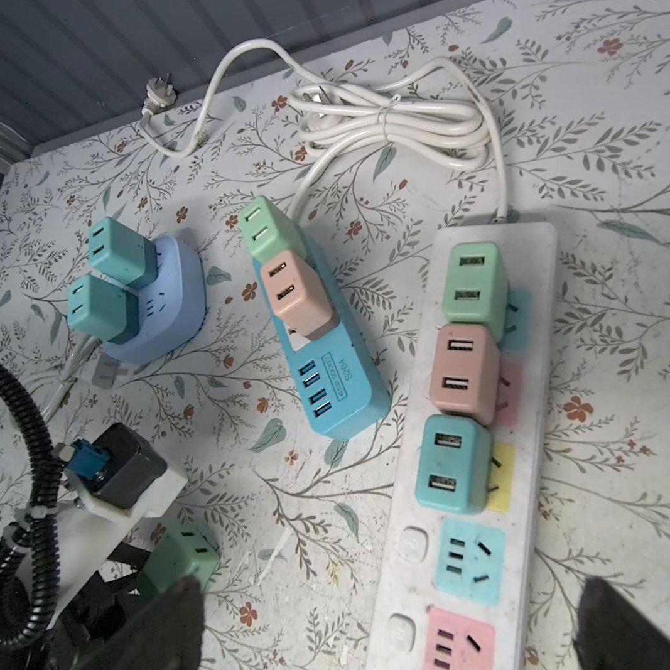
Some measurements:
(1) Would the pink socket at (465,354) take up less of the picture if it were relocated to the teal socket at (122,254)'s position?
Solution: Yes
(2) In a per-half count of items, which half's total, right or left, does the teal socket at (122,254) not add to?
Solution: Right
(3) Which of the blue power strip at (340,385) or the teal socket at (122,254) has the larger y coordinate if y increases downward in the image?
Solution: The blue power strip
(4) If someone viewed this photo upside down, would the teal socket at (122,254) look higher than the blue power strip to them?
Solution: No
(5) Should the camera pan right to bring the teal socket at (122,254) to the centre of the shot?
Solution: No
(6) If the pink socket at (465,354) is ranked as more distant from the camera than the teal socket at (122,254), is that ranking wrong or correct?
Solution: Wrong
